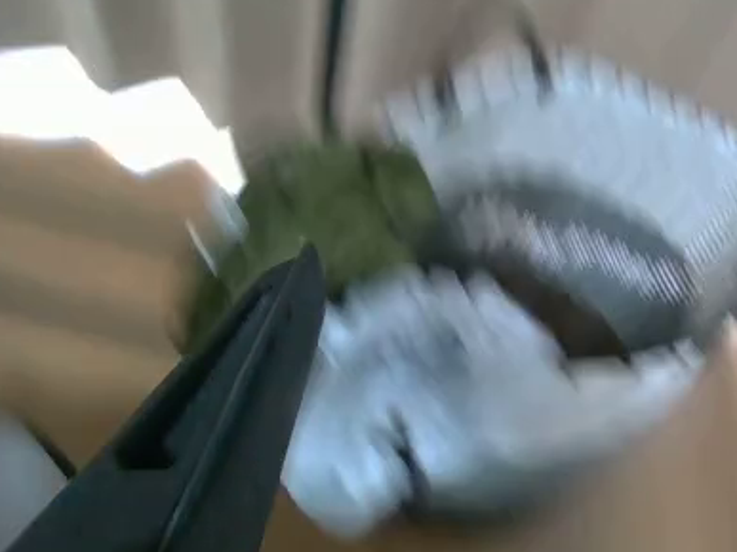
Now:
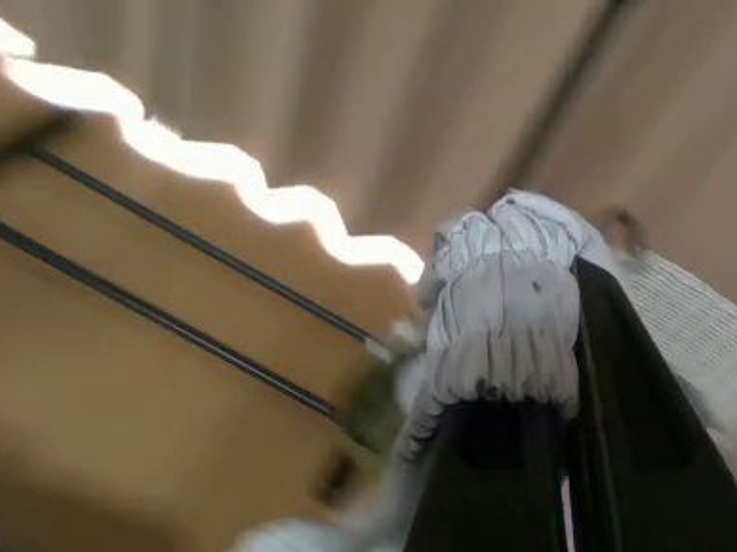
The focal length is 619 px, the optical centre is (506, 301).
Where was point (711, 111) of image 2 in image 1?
out of view
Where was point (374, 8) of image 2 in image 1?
out of view
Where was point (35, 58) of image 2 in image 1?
out of view
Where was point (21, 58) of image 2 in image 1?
out of view
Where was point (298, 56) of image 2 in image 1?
out of view
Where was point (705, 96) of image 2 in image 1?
out of view
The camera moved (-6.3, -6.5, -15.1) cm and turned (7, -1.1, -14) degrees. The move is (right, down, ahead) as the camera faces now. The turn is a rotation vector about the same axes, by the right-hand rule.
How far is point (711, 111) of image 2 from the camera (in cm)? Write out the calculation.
Match in image 1: out of view, so can't triangulate
Estimated depth: about 88.6 cm
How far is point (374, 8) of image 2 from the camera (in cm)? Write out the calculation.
Match in image 1: out of view, so can't triangulate
Estimated depth: about 85.7 cm
